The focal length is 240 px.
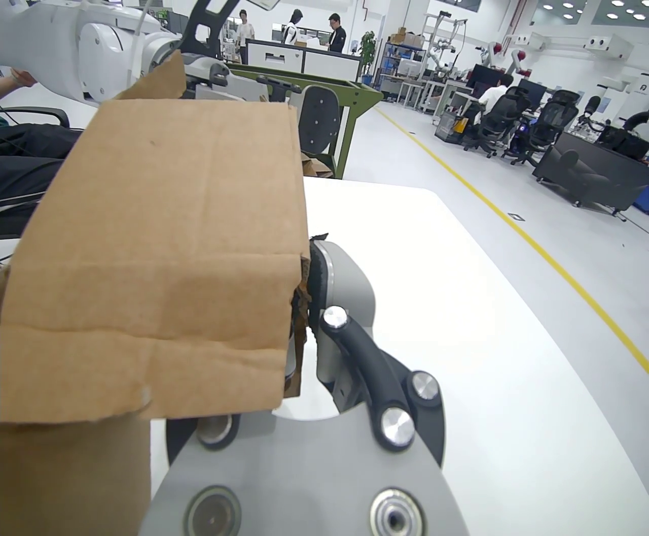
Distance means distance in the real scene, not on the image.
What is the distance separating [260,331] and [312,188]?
529 mm

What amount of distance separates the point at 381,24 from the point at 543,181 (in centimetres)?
491.9

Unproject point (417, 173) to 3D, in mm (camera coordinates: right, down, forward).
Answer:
(1188, -965, 2700)

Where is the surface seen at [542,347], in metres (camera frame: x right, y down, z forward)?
(0.306, 0.117, 0.298)

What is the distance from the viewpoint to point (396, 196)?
578 mm

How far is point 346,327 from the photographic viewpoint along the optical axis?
0.076 m

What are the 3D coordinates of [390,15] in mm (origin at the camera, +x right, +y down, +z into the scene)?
(1783, -5385, 5033)

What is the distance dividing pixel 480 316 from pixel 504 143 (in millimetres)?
4931

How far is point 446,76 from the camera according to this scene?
484.9 centimetres

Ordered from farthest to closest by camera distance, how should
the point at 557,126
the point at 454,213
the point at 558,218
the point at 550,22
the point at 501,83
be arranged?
the point at 550,22 > the point at 501,83 > the point at 557,126 > the point at 558,218 > the point at 454,213

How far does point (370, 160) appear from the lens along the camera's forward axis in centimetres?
286.0

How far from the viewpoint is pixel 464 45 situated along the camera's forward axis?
483.5cm

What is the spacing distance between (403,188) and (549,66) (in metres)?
7.088

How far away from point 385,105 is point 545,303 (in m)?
5.857

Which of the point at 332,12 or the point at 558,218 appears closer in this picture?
the point at 558,218

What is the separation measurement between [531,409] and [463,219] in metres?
2.134

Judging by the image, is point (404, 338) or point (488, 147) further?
point (488, 147)

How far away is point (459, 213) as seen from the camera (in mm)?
2086

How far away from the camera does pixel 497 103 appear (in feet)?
9.989

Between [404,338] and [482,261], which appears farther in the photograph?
[482,261]

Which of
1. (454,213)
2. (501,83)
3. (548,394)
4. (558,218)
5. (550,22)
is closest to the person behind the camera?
(548,394)

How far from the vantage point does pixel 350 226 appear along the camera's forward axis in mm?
463

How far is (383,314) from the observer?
317 mm
